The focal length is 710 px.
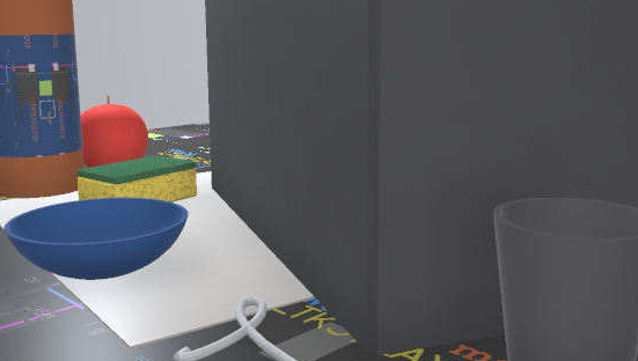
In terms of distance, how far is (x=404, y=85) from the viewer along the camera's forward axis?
12.95 inches

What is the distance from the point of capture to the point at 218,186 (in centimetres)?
68.4

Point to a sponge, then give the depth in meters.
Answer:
(139, 179), 0.625 meters

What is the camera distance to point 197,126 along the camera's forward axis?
3.840 ft

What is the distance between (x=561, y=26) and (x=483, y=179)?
0.277 feet

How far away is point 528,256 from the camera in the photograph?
290mm

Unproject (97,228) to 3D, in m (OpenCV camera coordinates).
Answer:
(-0.164, 0.036, 0.522)

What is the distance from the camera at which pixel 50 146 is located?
2.217ft

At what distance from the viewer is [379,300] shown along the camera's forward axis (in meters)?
0.35

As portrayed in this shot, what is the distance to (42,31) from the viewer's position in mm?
653

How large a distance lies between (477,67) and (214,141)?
1.268 feet

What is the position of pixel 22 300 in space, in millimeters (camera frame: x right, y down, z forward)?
(-180, 73, 426)

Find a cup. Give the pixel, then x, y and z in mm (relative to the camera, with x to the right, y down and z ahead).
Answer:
[576, 299], at (101, 46, 284)

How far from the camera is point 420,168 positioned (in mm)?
341
